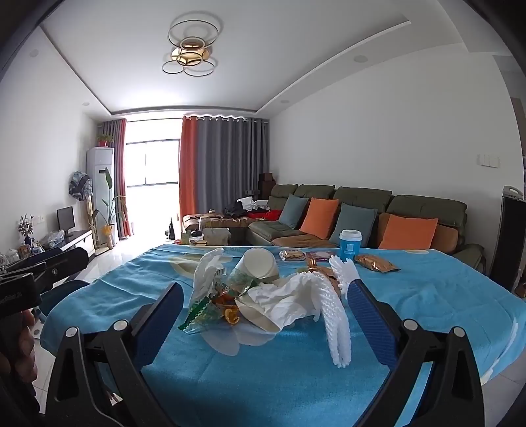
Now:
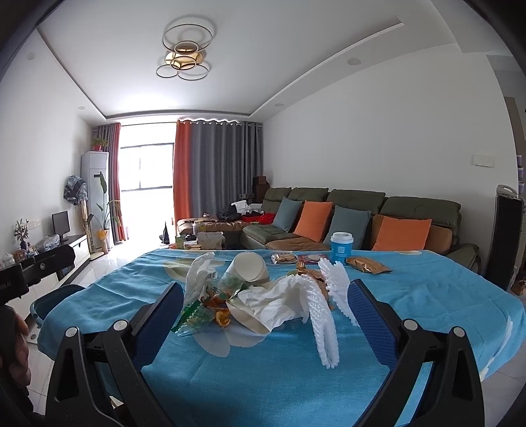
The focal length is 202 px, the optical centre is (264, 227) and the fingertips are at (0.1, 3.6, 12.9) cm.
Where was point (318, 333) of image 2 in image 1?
[331, 332]
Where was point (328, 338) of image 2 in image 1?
[341, 337]
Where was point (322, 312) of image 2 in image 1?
[336, 310]
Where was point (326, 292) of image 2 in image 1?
[338, 290]
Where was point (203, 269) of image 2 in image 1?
[212, 265]
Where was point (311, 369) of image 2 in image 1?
[321, 368]
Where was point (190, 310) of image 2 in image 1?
[198, 307]
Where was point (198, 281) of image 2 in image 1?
[206, 277]
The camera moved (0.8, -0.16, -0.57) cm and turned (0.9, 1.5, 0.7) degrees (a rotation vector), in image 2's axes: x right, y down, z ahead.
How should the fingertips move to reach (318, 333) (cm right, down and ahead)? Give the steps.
In image 1: (331, 332)
Lens distortion: too large to triangulate
Depth by eye: about 17.3 cm
Right of the camera: about 5.2 cm
Down from the camera: about 10.4 cm
Offset = (right, down, depth) - fingertips = (5.2, 10.4, 17.3) - (0.1, 3.6, 12.9) = (5.1, 6.8, 4.4) cm
Would closing now pinch that exact spot? no
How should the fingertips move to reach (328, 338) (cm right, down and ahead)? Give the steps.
In image 1: (341, 337)
Lens distortion: too large to triangulate
Depth by eye: about 17.3 cm
Right of the camera: about 6.3 cm
Down from the camera: about 11.1 cm
Offset = (right, down, depth) - fingertips = (6.3, 11.1, 17.3) - (0.1, 3.6, 12.9) = (6.2, 7.5, 4.4) cm
Would closing now pinch that exact spot? no
